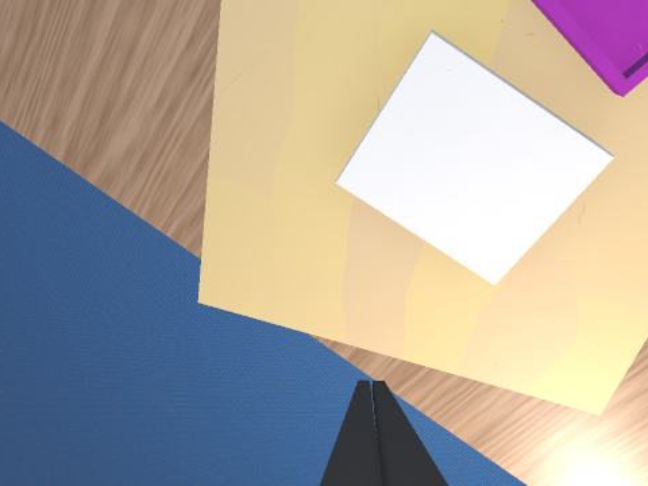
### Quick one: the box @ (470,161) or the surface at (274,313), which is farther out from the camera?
The surface at (274,313).

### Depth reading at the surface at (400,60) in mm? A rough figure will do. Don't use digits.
Two hundred seventy-three millimetres.

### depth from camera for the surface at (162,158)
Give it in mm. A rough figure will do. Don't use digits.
Three hundred thirty-five millimetres.

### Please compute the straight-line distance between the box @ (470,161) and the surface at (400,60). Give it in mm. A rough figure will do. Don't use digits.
Seventy-three millimetres.

